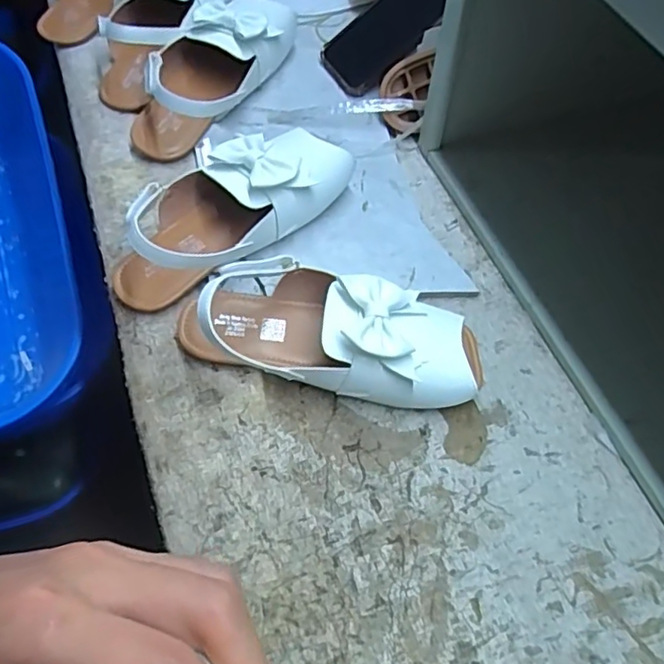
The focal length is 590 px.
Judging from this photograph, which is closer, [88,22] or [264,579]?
[264,579]

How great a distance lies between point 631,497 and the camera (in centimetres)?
39.2

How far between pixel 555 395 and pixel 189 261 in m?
0.279

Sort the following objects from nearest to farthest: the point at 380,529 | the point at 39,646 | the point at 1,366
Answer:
the point at 39,646 → the point at 380,529 → the point at 1,366

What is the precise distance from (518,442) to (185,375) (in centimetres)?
24.0

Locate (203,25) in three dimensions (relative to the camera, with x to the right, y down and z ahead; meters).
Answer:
(-0.114, -0.273, 0.522)

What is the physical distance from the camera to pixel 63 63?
23.45 inches

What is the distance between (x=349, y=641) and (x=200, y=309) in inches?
8.54

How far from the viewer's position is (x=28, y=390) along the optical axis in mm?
795

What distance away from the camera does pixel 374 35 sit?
1.870 ft

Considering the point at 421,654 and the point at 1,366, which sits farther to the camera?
the point at 1,366

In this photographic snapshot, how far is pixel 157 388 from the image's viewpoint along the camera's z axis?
41.6 cm

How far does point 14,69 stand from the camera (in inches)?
32.05

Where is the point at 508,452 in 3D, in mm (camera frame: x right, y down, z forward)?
(121, 83, 404)

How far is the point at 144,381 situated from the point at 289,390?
0.103 metres

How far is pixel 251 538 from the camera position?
36.7 cm

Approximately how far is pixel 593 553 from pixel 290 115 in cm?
43.8

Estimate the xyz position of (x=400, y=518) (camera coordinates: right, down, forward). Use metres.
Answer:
(0.044, 0.120, 0.379)

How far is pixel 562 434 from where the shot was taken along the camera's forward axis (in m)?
0.412

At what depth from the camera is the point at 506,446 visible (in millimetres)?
406

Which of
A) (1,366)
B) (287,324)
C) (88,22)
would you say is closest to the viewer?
(287,324)

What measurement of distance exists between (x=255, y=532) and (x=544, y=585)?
0.597ft

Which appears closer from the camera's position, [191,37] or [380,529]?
[380,529]
